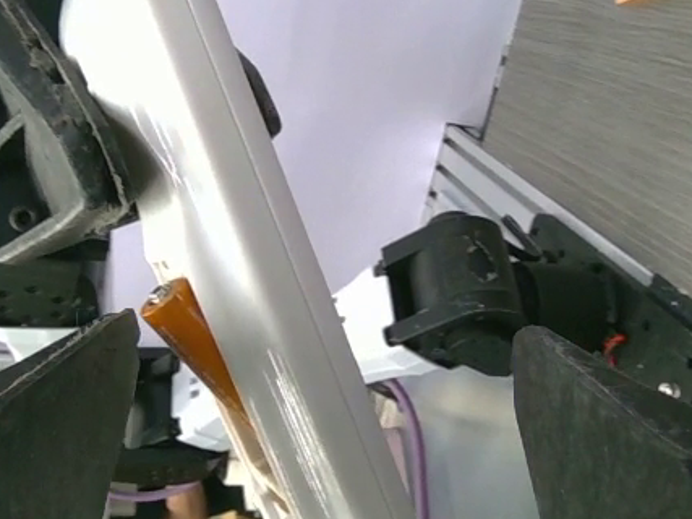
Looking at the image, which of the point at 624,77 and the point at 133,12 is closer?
the point at 133,12

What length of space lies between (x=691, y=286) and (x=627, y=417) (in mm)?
346

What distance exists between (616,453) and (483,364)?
0.325 meters

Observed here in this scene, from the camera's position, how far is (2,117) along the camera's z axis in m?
0.170

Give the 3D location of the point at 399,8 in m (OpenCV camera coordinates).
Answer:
(0.050, -0.237, 0.662)

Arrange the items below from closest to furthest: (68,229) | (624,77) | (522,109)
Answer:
(68,229), (624,77), (522,109)

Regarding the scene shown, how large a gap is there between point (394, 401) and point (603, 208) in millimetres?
376

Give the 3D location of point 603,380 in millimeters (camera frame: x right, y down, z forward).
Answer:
(39, 18, 108)

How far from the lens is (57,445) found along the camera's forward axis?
0.107m

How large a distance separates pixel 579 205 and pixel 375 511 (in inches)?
16.57

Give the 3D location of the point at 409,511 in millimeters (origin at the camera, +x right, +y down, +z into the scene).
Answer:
(12, 48, 133)

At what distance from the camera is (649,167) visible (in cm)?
43.9

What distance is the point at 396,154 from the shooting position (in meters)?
0.730

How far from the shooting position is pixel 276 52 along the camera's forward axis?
2.144 feet

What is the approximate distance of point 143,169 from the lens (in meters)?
0.120

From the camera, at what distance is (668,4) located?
0.432 metres

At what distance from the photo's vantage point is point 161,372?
520 millimetres

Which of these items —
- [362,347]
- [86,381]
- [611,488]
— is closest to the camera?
[611,488]

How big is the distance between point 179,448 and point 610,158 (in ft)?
1.183

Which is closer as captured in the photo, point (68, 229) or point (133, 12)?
point (133, 12)

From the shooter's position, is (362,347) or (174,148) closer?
(174,148)

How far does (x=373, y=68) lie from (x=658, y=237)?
34.8cm

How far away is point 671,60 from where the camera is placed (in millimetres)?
427
